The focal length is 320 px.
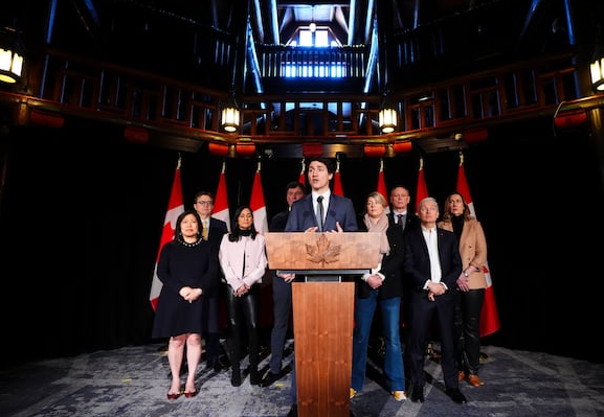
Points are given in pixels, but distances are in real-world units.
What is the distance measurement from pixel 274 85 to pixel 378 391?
21.7ft

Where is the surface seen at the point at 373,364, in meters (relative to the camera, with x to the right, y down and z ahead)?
(0.75, 1.64, 3.31)

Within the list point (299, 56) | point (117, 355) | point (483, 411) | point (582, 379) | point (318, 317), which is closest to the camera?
point (318, 317)

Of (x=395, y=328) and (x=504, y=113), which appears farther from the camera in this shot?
(x=504, y=113)

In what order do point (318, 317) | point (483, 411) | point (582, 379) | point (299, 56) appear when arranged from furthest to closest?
point (299, 56) → point (582, 379) → point (483, 411) → point (318, 317)

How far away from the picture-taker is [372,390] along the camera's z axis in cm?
259

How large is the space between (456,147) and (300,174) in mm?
2194

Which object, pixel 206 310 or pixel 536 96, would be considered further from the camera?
pixel 536 96

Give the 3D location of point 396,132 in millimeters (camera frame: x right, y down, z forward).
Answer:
(1317, -1066, 4406)

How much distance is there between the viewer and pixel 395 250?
248 cm

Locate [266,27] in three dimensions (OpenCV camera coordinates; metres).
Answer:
(-0.87, -4.46, 7.84)

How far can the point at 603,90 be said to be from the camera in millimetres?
3293

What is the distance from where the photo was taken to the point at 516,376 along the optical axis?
2.95 metres

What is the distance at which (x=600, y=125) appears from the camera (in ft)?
11.2

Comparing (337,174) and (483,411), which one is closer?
(483,411)

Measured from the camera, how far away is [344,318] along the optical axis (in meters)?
1.49

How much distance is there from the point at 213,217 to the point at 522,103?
401 centimetres

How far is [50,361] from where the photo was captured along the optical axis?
11.5 feet

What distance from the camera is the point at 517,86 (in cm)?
390

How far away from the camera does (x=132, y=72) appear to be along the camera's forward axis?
13.3ft

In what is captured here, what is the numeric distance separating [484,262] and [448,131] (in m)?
1.89

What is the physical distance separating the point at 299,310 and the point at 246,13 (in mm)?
5653

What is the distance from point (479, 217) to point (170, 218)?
408 cm
